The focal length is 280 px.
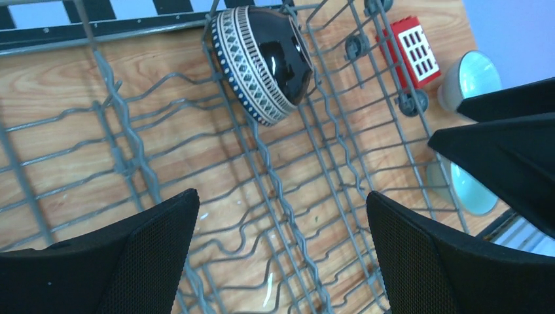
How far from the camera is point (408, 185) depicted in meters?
0.412

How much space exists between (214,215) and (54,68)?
7.62 inches

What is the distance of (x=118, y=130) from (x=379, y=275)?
345 mm

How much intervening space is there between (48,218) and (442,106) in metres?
0.529

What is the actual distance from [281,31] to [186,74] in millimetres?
117

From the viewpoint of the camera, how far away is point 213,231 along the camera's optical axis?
285mm

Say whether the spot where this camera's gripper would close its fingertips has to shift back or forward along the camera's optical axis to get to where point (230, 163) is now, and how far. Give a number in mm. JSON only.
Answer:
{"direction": "forward", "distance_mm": 152}

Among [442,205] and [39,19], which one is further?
[442,205]

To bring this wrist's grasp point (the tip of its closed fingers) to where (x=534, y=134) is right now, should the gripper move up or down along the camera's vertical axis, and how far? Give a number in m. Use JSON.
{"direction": "up", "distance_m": 0.031}

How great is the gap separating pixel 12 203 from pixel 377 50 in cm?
45.2

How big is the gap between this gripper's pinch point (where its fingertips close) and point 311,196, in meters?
0.195

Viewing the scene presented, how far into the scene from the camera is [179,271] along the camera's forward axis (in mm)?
123

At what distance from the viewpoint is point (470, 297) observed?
66 mm

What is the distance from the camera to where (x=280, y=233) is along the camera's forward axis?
1.017 ft

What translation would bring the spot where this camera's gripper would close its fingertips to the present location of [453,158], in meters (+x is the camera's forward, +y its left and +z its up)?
(0.022, -0.105, 0.019)

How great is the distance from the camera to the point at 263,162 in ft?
1.038

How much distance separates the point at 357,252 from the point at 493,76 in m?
0.366

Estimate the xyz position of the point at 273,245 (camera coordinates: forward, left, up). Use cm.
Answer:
(30.4, 1.0, -9.2)

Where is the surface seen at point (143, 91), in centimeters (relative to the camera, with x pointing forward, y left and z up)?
(27.1, 13.4, 6.6)

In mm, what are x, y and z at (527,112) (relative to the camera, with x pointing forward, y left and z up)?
(206, -181, 35)

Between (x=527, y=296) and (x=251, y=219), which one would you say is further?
(x=251, y=219)

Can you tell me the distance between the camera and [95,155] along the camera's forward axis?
249 millimetres

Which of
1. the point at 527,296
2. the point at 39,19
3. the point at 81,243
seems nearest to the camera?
the point at 527,296

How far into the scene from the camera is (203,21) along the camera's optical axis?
28.4cm

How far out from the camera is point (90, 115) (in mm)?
251

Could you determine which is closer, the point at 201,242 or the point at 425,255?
the point at 425,255

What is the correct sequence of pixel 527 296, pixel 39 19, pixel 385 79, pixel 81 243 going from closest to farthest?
pixel 527 296 < pixel 81 243 < pixel 39 19 < pixel 385 79
